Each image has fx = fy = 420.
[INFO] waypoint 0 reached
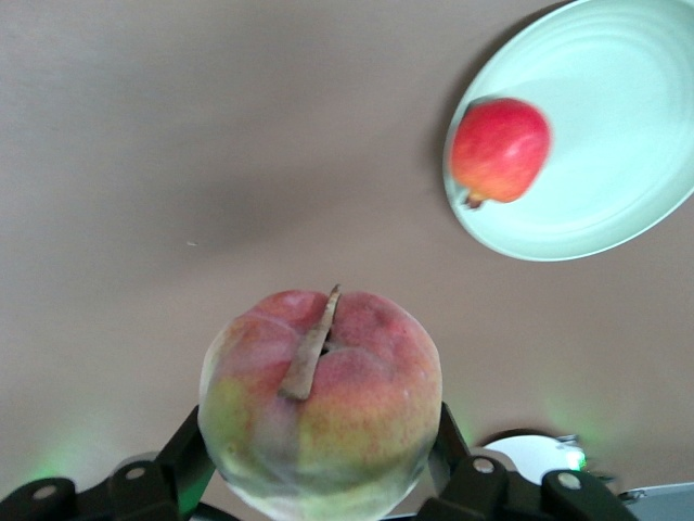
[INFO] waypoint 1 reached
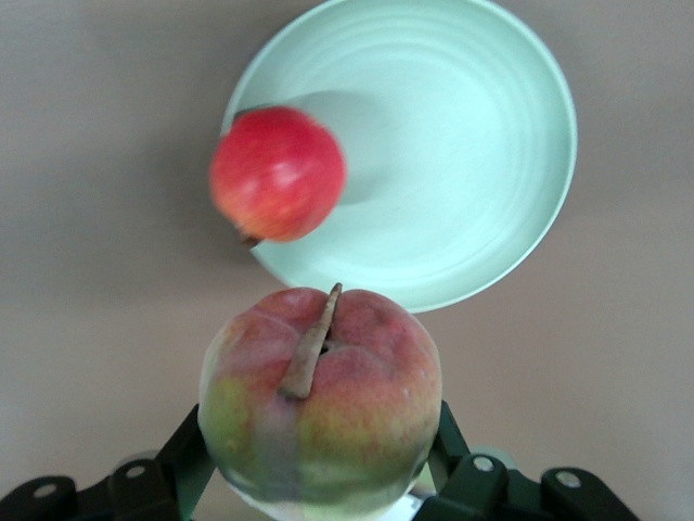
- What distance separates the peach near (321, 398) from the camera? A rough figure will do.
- Close to 0.12 m.
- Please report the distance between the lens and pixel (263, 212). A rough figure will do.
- Looks like 0.23 m.
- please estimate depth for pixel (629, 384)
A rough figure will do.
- Its depth is about 0.42 m.
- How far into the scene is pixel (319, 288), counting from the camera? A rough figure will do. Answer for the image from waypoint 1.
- Looks like 0.33 m.
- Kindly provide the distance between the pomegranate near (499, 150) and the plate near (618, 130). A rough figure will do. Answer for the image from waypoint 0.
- Estimated: 0.14 m.
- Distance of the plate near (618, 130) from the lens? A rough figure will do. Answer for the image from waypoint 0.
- I'd estimate 0.35 m.
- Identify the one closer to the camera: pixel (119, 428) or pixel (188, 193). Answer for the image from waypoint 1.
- Pixel (188, 193), by the look of it.
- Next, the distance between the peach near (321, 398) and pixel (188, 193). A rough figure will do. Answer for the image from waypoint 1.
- That's roughly 0.24 m.
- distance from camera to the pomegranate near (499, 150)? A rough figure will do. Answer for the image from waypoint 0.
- Roughly 0.30 m from the viewpoint.
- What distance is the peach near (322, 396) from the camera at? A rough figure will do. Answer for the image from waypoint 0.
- I'd estimate 0.12 m.
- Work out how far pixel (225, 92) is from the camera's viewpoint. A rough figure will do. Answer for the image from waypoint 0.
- It's about 0.35 m away.
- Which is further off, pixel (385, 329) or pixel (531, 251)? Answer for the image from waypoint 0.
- Pixel (531, 251) is the more distant one.
